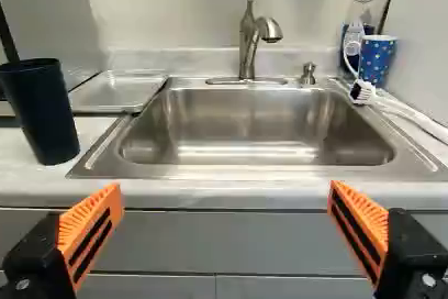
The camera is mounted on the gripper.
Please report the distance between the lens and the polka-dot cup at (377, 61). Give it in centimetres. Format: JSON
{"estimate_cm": 73.1}
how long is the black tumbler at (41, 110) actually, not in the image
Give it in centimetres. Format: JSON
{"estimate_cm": 18.3}
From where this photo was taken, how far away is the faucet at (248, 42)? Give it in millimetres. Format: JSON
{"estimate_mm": 768}
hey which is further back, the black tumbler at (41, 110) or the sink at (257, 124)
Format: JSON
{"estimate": "sink"}
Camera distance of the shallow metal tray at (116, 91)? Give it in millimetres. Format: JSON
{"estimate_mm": 788}
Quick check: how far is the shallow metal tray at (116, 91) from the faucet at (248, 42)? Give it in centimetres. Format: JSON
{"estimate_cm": 42.1}
